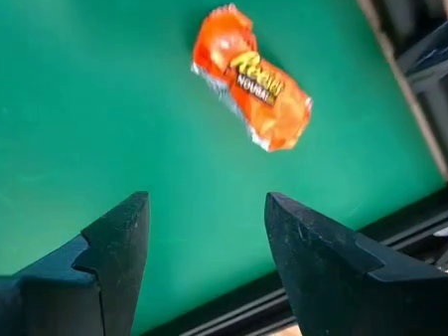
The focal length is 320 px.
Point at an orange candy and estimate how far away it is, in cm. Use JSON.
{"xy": [264, 96], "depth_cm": 15.0}
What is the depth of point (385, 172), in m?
0.218
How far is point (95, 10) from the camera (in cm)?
14.5
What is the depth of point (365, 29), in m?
0.157
